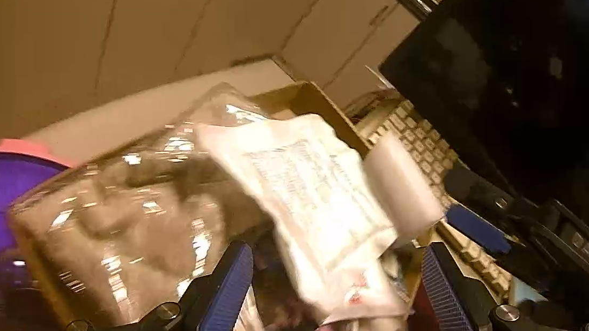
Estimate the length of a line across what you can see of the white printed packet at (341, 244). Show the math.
Physical size ~ 13.4 cm
Edges: (261, 122), (388, 315)
Size in the image = sqrt((388 - 261)**2 + (315 - 122)**2) = 231 px
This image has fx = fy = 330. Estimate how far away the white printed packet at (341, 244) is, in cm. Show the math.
Distance = focal length * physical size / size in the image = 330 * 13.4 / 231 = 19.1 cm
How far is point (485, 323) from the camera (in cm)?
7.0
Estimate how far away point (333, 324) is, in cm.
15.7
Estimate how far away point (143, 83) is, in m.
1.002
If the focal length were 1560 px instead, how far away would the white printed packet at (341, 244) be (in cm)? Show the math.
Distance = focal length * physical size / size in the image = 1560 * 13.4 / 231 = 90.5 cm
